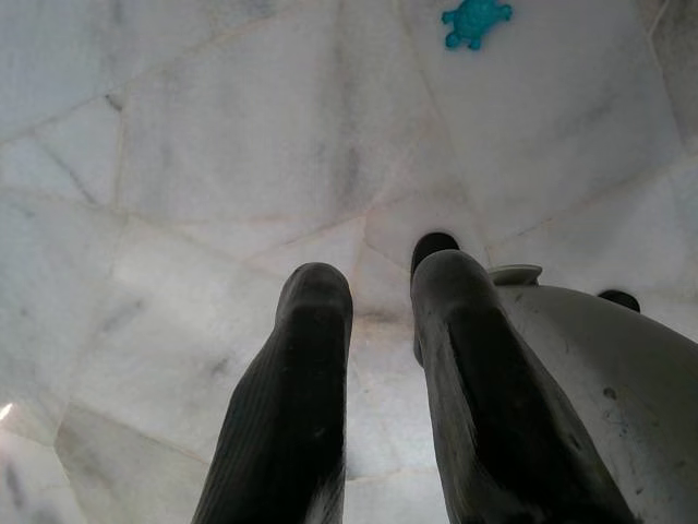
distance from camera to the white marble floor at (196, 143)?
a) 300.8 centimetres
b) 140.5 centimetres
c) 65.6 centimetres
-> c
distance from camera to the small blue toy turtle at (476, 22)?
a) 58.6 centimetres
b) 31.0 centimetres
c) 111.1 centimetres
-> a
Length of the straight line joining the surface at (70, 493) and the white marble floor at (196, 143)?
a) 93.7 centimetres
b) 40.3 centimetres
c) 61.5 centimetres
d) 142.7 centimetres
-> c
